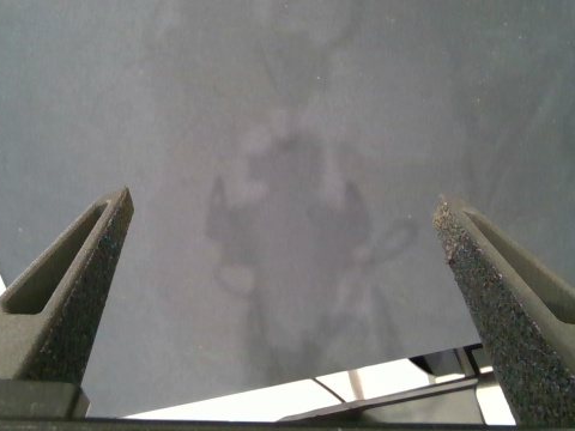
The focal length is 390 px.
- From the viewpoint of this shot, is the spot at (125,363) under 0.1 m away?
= No.
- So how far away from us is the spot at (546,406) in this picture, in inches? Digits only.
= 3
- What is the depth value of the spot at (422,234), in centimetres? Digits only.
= 33
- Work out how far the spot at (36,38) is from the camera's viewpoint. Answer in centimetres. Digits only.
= 29
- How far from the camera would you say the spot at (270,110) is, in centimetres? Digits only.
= 31
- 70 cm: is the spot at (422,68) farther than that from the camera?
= No.
